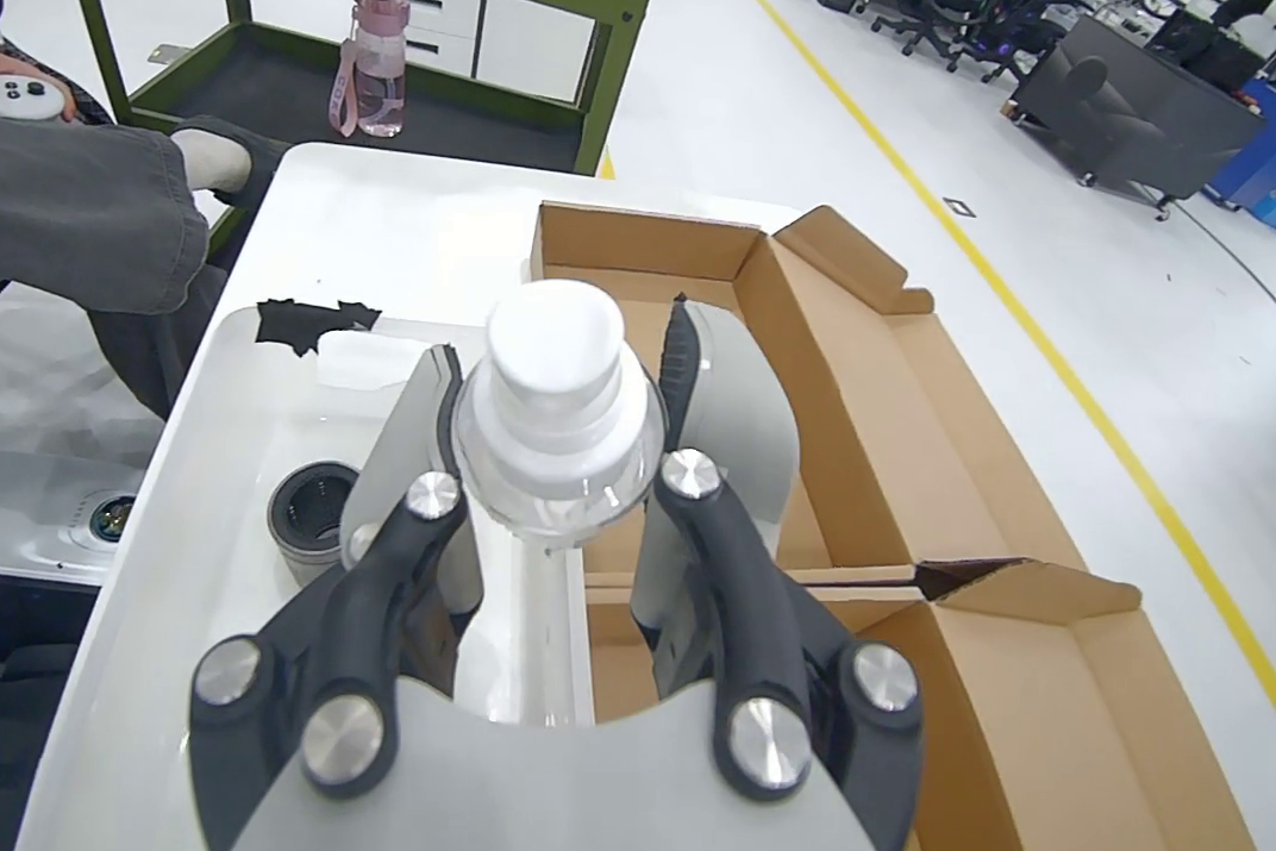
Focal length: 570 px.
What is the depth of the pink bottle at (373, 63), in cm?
87.2
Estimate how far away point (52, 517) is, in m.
0.516
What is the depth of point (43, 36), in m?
1.633
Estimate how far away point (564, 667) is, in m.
0.246
